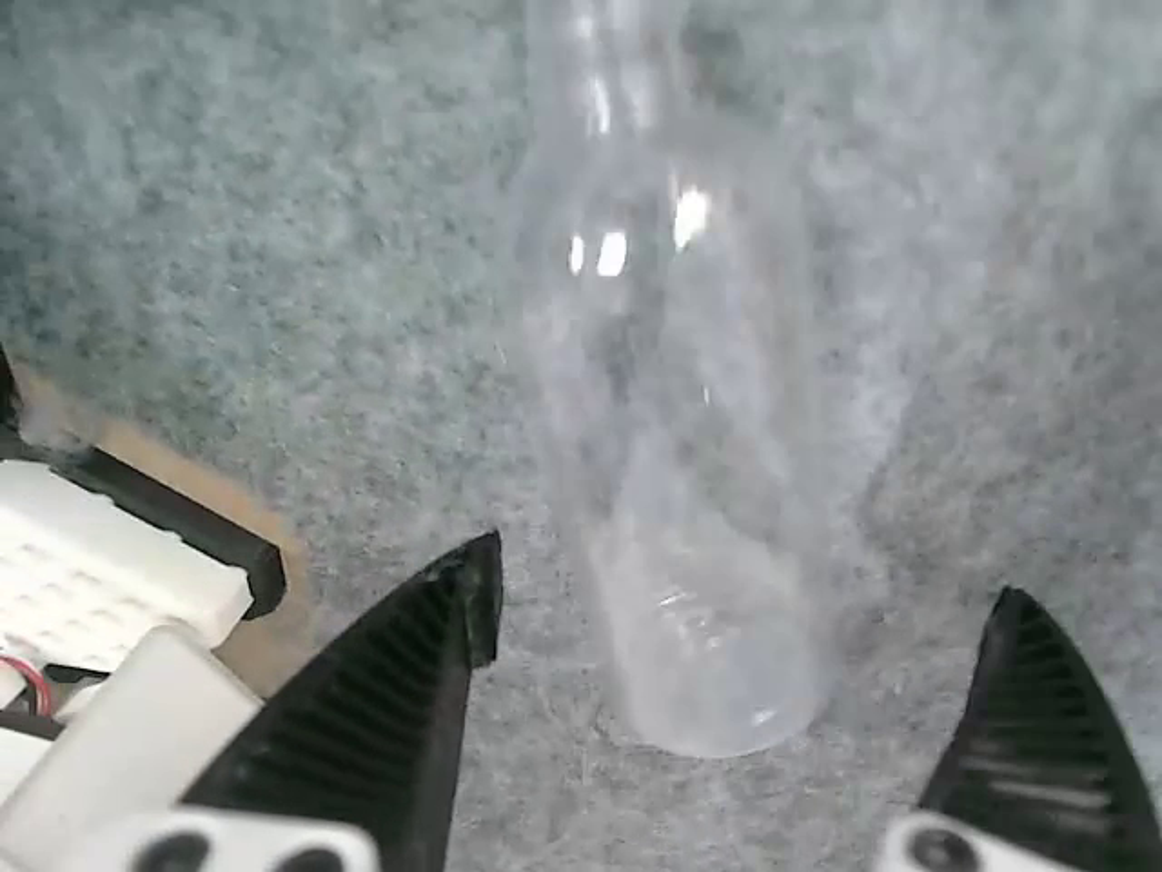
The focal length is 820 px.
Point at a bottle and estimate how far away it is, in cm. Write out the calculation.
Pixel: (663, 253)
Edges: (536, 383), (809, 368)
Span in the image = √((809 - 536)² + (383 - 368)²) = 273 px
Actual span ≈ 4.9 cm
Depth = focal length × actual span / span in the image = 820 × 4.9 / 273 = 14.7 cm
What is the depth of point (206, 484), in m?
0.173
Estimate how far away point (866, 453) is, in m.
0.149
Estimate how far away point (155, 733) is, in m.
0.160
